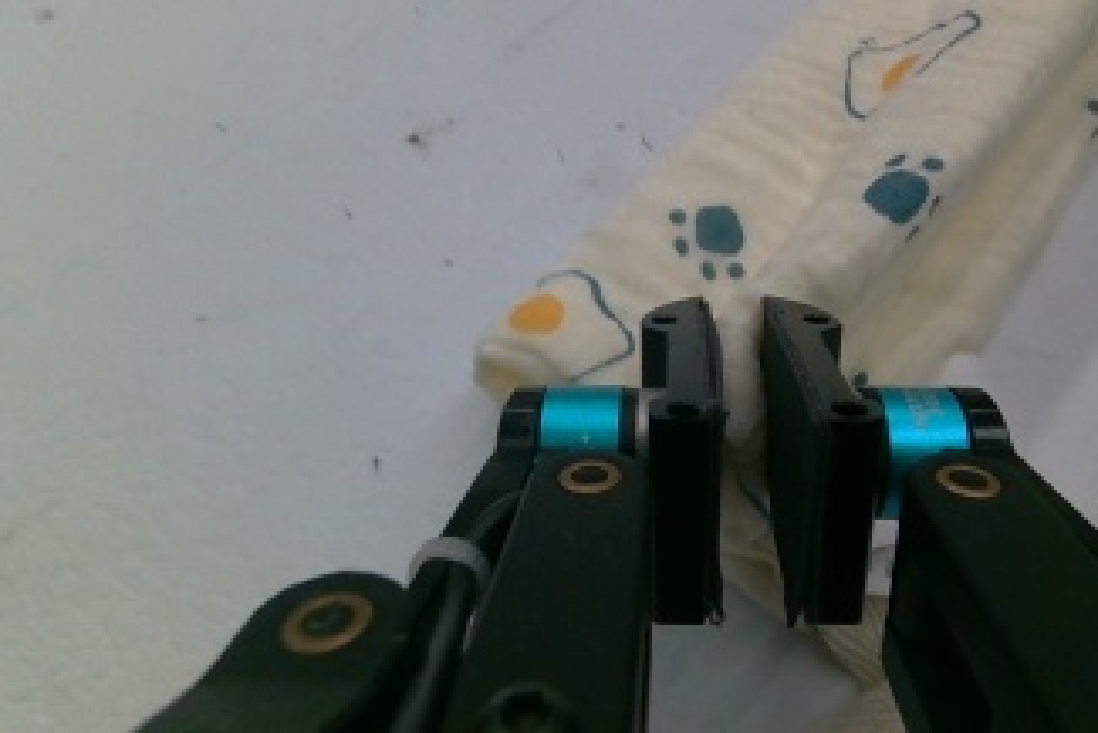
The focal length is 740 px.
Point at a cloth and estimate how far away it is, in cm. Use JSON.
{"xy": [869, 184], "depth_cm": 14.3}
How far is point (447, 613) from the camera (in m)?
0.059
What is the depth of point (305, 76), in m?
0.207
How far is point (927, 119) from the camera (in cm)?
15.7
